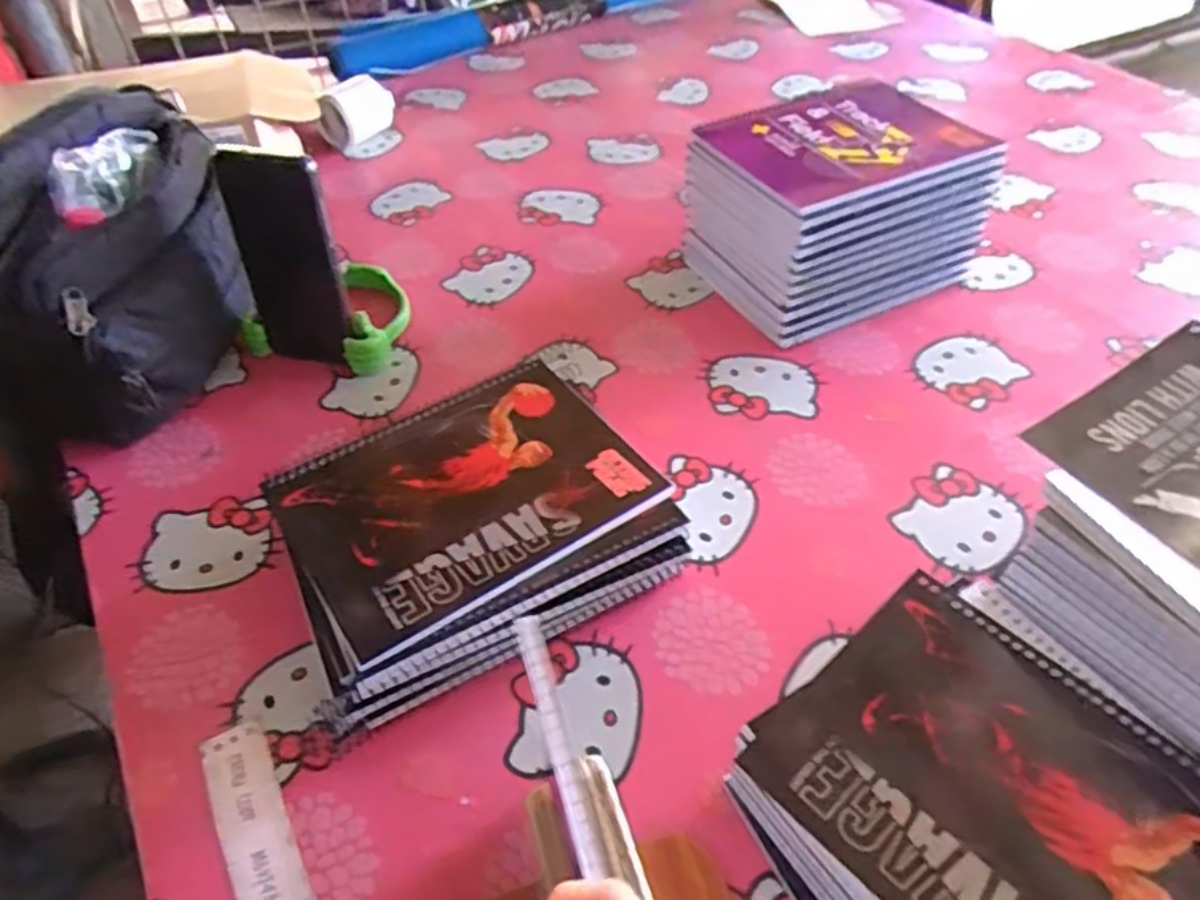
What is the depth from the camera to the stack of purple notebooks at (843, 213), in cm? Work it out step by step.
Opposite edges: (681, 197), (994, 197)
Physical span across the view ~ 26.3 cm
Span in pixels = 994 - 681 = 313 px
Focal length ~ 800 px
Depth = focal length * physical span / span in pixels = 800 * 26.3 / 313 = 67.2 cm
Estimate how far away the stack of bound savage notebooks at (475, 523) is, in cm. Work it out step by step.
Opposite edges: (313, 639), (667, 480)
Physical span across the view ~ 23.5 cm
Span in pixels = sqrt((667 - 313)**2 + (639 - 480)**2) = 388 px
Depth = focal length * physical span / span in pixels = 800 * 23.5 / 388 = 48.5 cm
